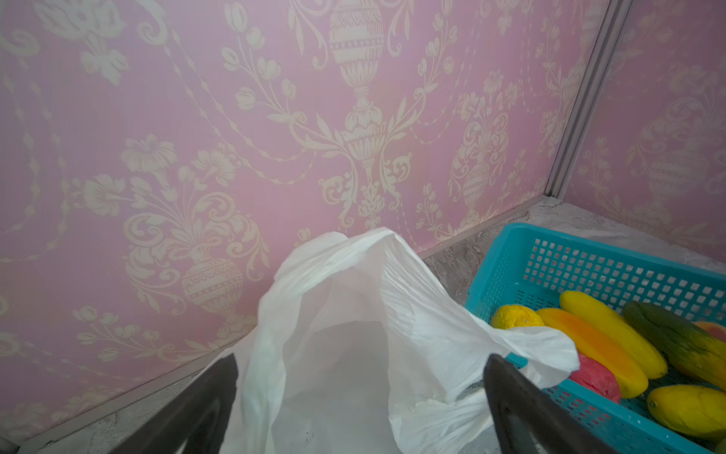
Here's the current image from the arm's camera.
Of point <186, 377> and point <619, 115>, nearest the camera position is point <186, 377>.
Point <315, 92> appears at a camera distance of 14.1 inches.
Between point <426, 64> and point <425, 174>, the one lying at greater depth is point <425, 174>.
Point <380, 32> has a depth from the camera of 14.3 inches.
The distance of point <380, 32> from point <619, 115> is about 25.4 inches.
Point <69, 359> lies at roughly 13.7 inches from the camera.
